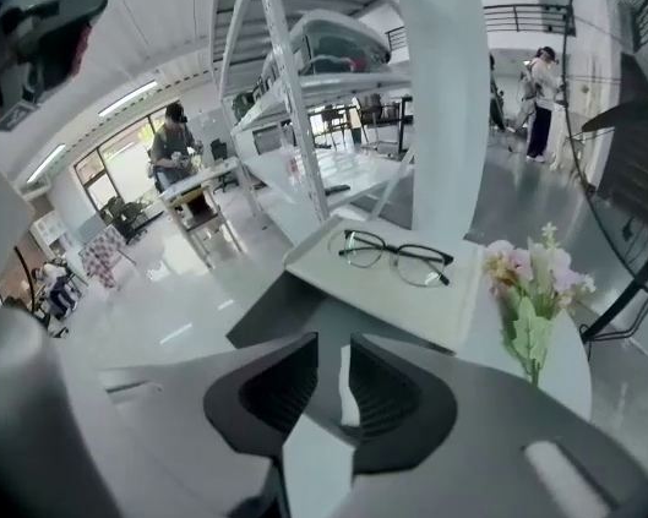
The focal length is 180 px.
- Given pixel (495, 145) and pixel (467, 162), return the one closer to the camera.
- Pixel (467, 162) is closer to the camera.
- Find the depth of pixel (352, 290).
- The camera is 21.7 cm from pixel (352, 290).
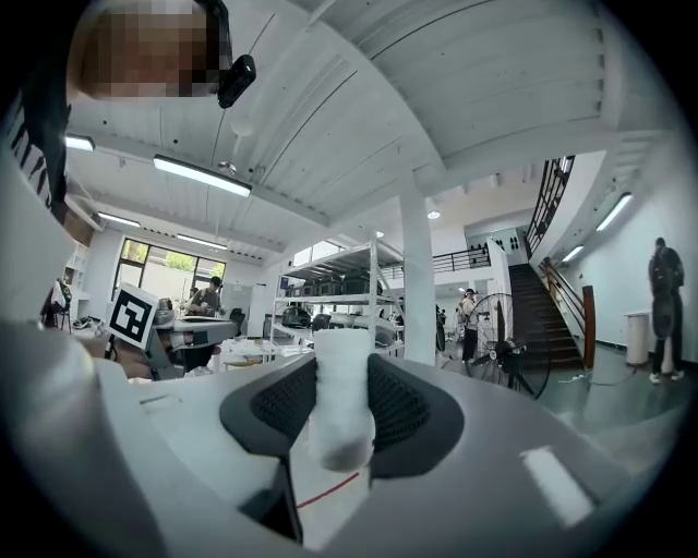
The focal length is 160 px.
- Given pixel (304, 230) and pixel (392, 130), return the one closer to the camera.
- Pixel (392, 130) is closer to the camera.
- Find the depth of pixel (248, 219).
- The camera is 279.6 cm from pixel (248, 219).
